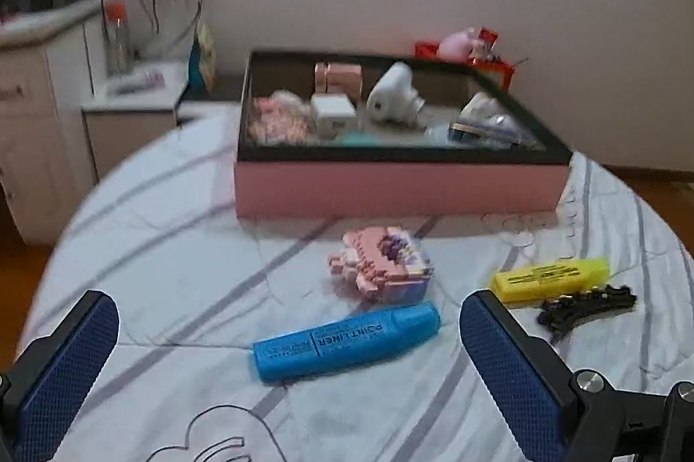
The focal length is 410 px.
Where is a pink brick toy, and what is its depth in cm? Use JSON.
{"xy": [382, 266], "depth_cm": 22.8}
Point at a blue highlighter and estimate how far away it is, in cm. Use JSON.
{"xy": [348, 339], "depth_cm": 19.5}
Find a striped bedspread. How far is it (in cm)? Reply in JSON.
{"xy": [188, 242], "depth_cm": 26.7}
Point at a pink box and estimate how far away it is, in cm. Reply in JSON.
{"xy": [396, 189], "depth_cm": 29.2}
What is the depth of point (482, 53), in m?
1.345
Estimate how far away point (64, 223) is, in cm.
118.1
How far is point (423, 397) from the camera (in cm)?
17.5
